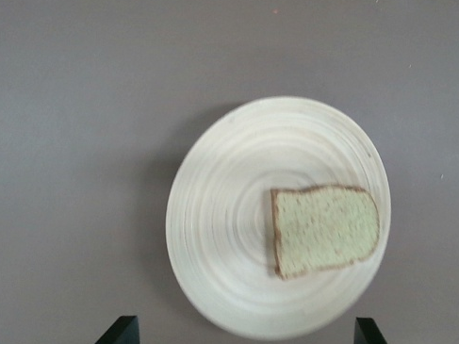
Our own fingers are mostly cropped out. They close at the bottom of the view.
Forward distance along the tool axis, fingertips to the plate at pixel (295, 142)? 31.0cm
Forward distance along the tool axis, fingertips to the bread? 31.8cm
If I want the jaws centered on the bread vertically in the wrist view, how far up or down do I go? up: 0.2cm
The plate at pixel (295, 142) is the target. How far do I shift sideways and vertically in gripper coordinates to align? right: 4.2cm, up: 10.9cm
